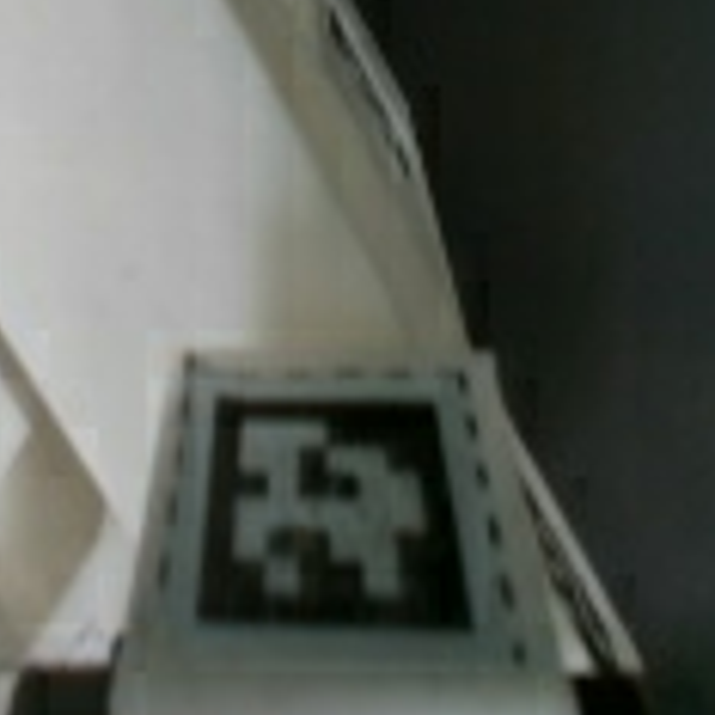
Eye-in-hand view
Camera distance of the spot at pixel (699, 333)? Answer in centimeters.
21
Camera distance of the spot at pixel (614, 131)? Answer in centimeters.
20
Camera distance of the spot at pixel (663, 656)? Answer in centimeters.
22
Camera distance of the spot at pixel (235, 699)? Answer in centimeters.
6
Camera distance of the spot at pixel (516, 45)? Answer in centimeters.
19
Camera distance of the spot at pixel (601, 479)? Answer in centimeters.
21
